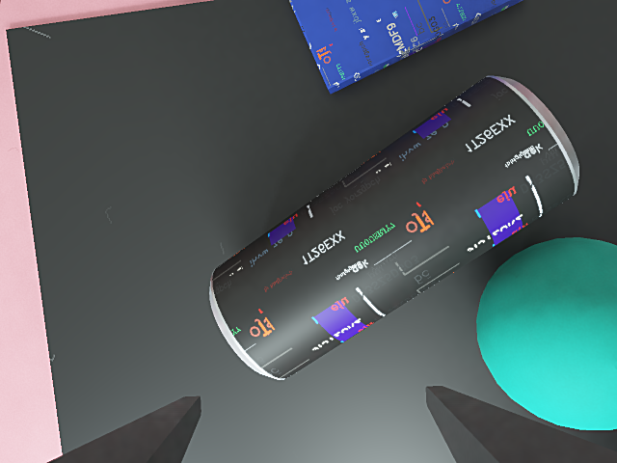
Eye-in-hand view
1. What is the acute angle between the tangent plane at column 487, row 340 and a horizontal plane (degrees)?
76°
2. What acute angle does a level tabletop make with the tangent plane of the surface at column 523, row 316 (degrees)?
50°
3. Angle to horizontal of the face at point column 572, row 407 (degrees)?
36°
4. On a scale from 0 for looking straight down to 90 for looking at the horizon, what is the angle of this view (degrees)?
10°
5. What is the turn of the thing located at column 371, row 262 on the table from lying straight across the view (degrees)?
35°
